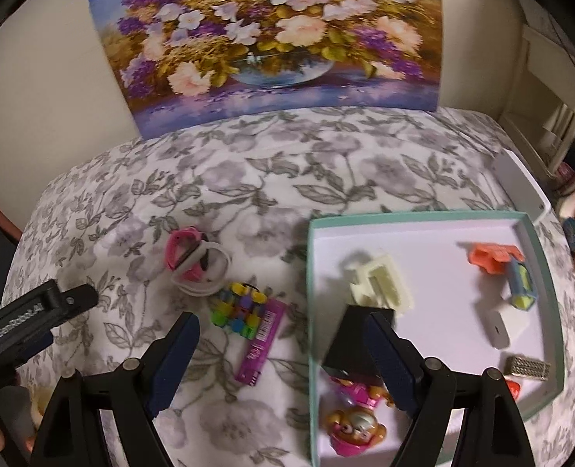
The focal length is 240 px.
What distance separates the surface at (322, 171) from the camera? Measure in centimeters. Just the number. 29.2
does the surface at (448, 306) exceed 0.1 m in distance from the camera Yes
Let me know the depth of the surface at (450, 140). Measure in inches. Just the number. 12.0
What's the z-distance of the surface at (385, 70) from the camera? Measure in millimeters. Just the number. 310
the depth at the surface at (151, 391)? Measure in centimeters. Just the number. 5.6
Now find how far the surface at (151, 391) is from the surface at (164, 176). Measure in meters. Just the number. 0.350
